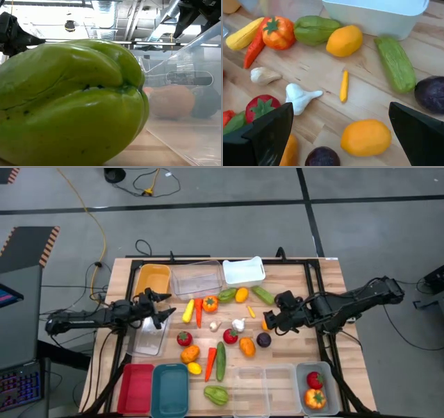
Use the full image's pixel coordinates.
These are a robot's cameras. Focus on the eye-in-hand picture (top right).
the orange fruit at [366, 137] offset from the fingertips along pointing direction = 0.084 metres
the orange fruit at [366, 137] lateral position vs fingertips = 0.046 metres to the right
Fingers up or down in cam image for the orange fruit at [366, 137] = down
